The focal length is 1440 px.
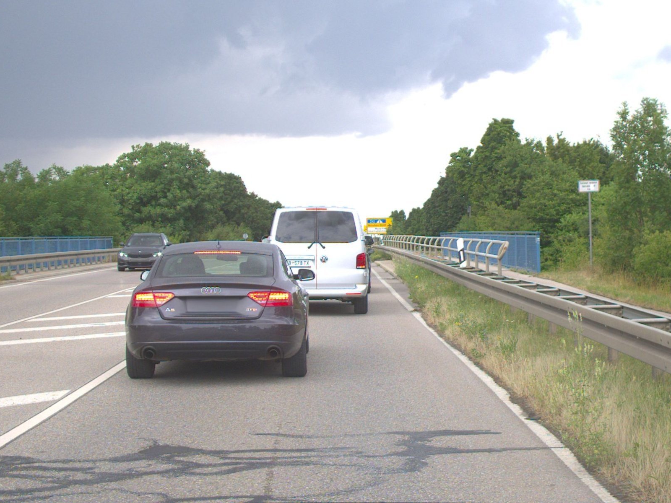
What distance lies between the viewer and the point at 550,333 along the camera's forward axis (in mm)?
17746

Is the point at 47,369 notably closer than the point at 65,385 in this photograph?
No

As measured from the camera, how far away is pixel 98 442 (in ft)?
34.3

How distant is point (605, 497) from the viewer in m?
8.25

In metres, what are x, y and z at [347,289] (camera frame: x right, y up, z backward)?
(0.20, -0.66, -25.36)

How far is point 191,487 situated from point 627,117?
3103cm

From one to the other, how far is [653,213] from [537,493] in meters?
30.0

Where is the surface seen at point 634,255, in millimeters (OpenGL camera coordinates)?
(7476, -95, -35870)

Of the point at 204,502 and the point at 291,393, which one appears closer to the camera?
the point at 204,502

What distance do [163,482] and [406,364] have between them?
7499 mm

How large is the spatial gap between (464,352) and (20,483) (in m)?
9.60

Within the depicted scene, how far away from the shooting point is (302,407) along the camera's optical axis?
1245cm

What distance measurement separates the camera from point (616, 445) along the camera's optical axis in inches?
359

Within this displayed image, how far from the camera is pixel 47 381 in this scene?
14.7m

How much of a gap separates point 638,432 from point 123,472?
3.32 m

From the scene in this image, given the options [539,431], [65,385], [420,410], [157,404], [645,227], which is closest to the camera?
[539,431]

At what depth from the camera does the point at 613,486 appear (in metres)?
8.61

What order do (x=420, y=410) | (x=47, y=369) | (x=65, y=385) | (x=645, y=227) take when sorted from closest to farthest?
(x=420, y=410) < (x=65, y=385) < (x=47, y=369) < (x=645, y=227)

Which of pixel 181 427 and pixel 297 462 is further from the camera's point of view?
pixel 181 427

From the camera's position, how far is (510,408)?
1222 centimetres

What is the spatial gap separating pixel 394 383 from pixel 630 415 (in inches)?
174

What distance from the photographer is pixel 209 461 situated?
9.49 meters

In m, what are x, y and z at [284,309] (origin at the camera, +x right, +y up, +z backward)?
(-0.48, -0.56, -13.85)
